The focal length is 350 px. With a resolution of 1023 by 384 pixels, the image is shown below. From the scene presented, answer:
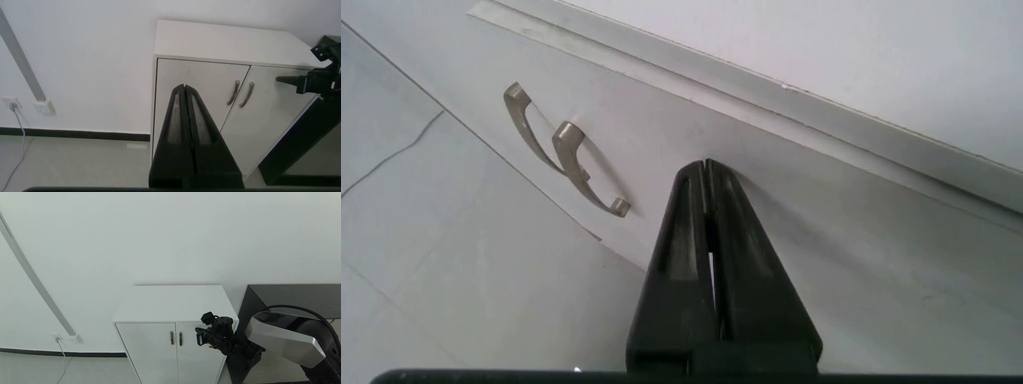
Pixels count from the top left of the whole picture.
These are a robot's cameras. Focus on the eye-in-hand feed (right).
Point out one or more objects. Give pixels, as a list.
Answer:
- handles (567, 152)

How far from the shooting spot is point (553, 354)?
69.5 centimetres

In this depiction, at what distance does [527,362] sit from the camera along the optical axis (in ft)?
2.288
